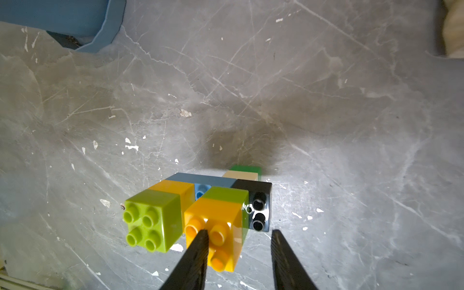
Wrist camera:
what sideways move puts the gripper in line with the blue pot located at (62, 20)? It's 179 millimetres left.
Relative to the gripper, how far over to the left or right is the yellow-topped prong located at (213, 220)? Best guess: 14 millimetres left.
To aim at the lime-topped prong located at (153, 220), where should the TCP go, across and up or down? Move the gripper 54 millimetres left and 3 millimetres up.
Vertical offset of the yellow-topped prong located at (213, 220) w.r.t. gripper axis, gripper frame. Nudge it 13 millimetres up.
